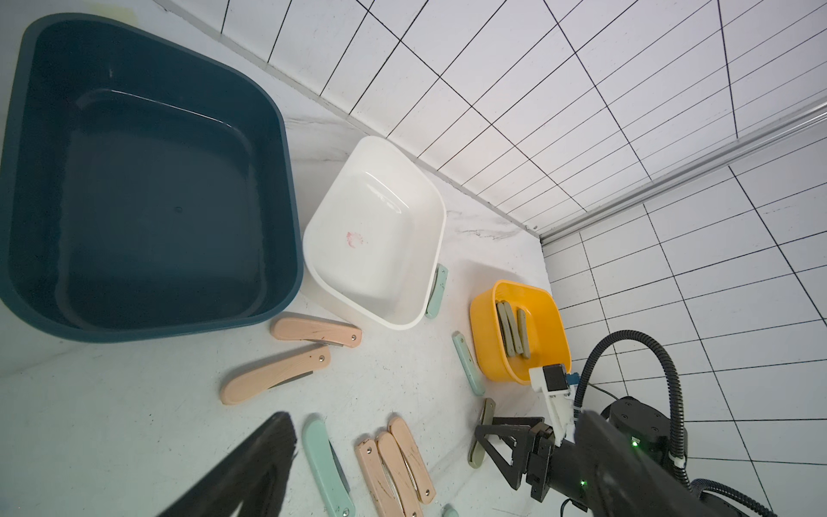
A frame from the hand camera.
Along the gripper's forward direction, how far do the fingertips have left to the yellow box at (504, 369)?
0.262 metres

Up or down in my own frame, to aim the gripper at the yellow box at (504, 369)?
down

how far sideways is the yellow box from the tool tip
0.116 metres right

